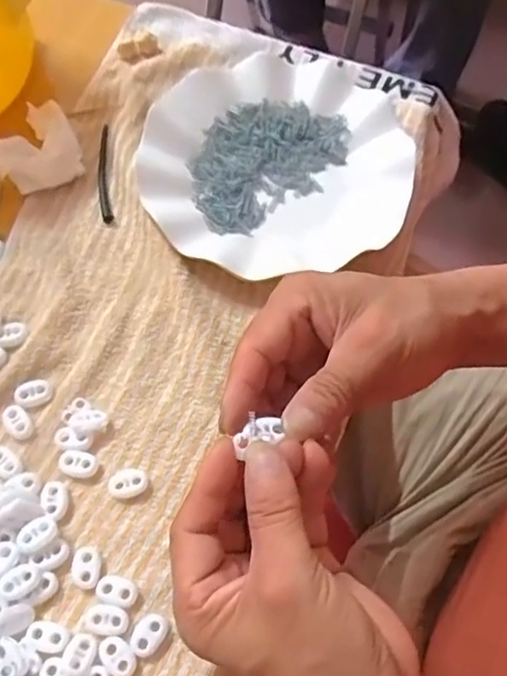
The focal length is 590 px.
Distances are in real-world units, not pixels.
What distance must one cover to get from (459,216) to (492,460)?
0.789 metres

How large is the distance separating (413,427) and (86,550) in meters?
0.243

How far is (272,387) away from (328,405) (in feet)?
0.130

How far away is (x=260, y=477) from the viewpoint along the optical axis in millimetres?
239

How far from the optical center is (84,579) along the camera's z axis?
0.991 feet

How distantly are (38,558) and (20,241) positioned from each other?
0.216m

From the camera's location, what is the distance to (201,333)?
37.9 centimetres

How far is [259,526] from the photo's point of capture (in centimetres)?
22.8

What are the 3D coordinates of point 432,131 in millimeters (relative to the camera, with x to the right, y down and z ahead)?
(132, -147, 467)

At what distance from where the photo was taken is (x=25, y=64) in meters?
0.437

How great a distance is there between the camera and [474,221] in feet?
3.638

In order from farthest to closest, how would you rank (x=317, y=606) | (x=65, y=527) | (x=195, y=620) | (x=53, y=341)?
(x=53, y=341) → (x=65, y=527) → (x=195, y=620) → (x=317, y=606)

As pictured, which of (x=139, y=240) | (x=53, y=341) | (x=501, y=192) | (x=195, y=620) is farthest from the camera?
(x=501, y=192)

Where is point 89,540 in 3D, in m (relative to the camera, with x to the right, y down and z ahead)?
(-0.092, 0.114, 0.316)

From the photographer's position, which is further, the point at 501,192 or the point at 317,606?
the point at 501,192

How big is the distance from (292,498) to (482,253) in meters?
0.994

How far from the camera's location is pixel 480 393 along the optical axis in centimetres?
40.3

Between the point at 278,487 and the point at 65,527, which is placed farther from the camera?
the point at 65,527

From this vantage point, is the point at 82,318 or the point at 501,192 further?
the point at 501,192

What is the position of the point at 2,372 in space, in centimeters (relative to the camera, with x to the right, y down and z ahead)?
(-15.4, 2.3, 36.3)

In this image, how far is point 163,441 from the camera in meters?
0.348

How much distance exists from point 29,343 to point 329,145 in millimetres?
249

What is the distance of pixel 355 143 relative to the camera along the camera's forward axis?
44.5cm
